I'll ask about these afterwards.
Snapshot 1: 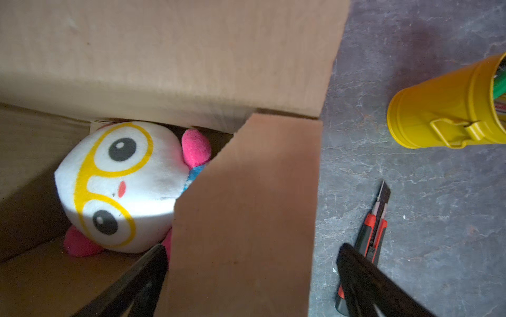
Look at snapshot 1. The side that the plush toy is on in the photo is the left.
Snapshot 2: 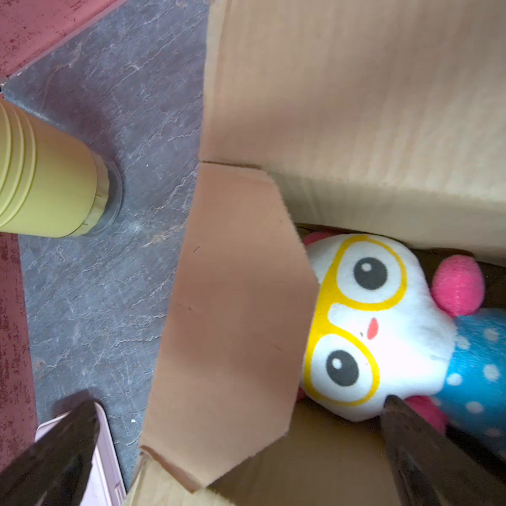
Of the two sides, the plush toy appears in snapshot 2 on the right.
